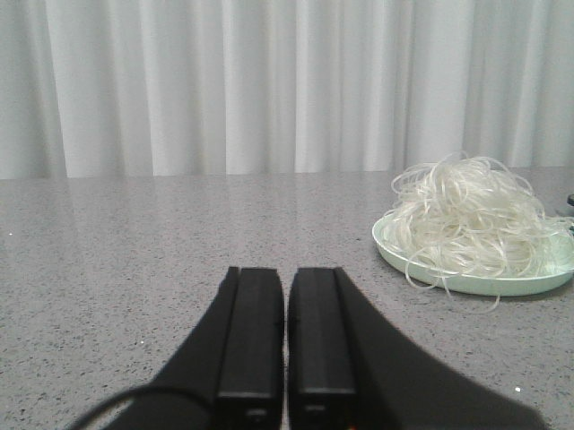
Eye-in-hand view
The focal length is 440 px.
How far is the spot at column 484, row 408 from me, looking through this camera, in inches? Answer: 2.5 inches
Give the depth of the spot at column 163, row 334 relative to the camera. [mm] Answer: 311 millimeters
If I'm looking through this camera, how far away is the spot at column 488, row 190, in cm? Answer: 37.5 centimeters
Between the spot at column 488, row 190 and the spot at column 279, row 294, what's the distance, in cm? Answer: 32.2 centimeters
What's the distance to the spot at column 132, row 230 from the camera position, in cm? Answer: 52.2 centimeters
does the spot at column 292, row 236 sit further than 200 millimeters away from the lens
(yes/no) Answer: Yes
